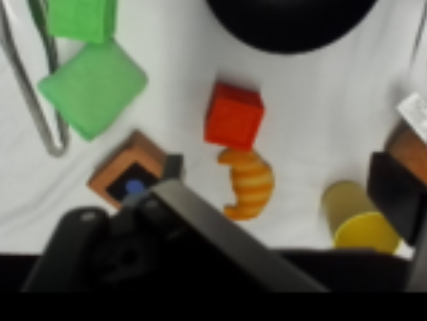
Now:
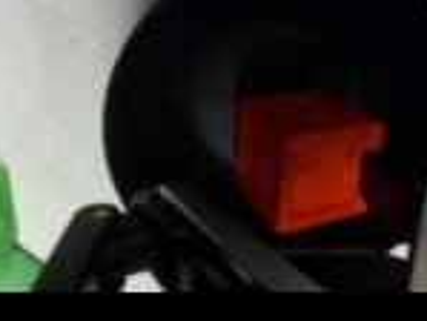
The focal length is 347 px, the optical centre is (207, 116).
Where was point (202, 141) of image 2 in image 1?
out of view
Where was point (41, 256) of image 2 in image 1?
[127, 51]
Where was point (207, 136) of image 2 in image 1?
out of view
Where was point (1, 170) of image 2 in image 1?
out of view
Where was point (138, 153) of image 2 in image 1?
out of view
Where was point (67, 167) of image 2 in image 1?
out of view
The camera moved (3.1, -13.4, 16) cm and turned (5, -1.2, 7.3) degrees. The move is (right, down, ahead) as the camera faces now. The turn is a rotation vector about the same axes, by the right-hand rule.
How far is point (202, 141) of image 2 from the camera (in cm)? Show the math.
Match in image 1: out of view, so can't triangulate
Depth ~ 22.9 cm
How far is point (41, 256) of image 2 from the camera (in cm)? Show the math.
Match in image 1: (127, 51)
Lens distortion: small
Corrected for the turn = (127, 51) rotated by (-5, 1.2, -7.3) degrees = (130, 92)
Disparity in y = 92 - 256 = -164 px
Pixels from centre = 92 - 116 = -24 px
Depth = (focal length * move down - pixels from centre * move ahead) / disparity = (347 * (-13.4) - (-24) * 16) / (-164) = (-4649.8 - (-384)) / (-164) = -4265.8 / (-164) = 26.0 cm
